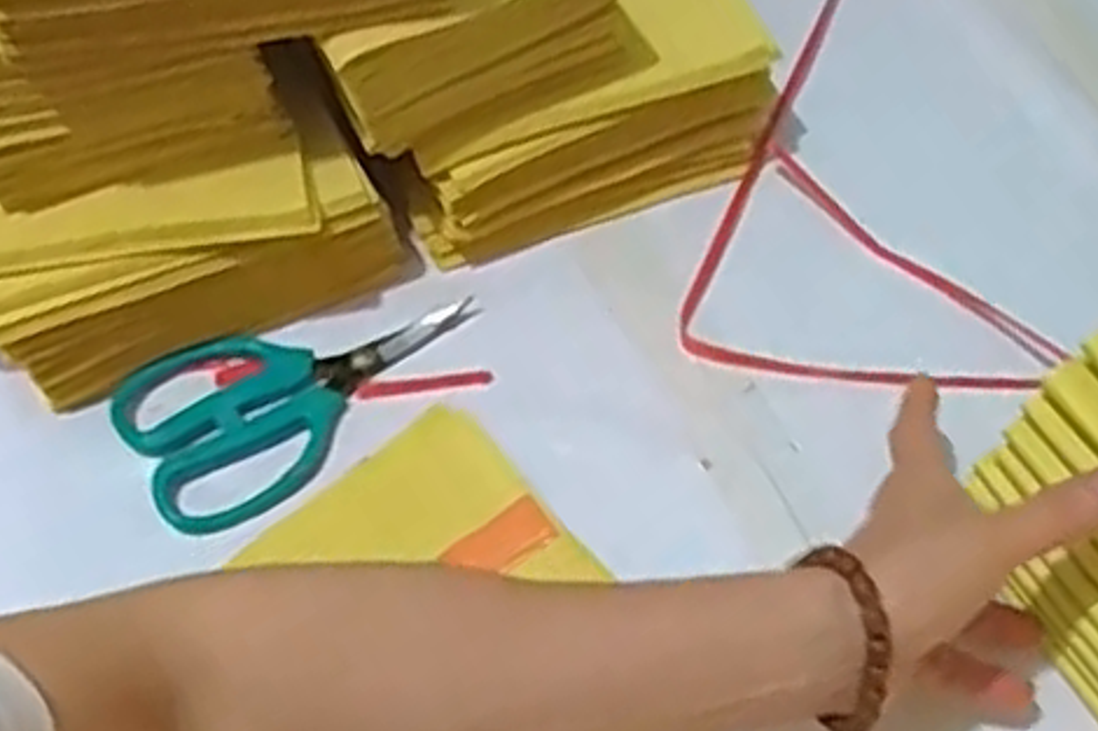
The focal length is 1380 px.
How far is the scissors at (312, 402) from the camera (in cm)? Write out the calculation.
Edges: (149, 475), (476, 307)
Physical span parallel to the image plane ≈ 15.5 cm
Span in the image = √((476 − 149)² + (475 − 307)²) = 368 px
Distance = focal length × physical span / span in the image = 1380 × 15.5 / 368 = 58.1 cm
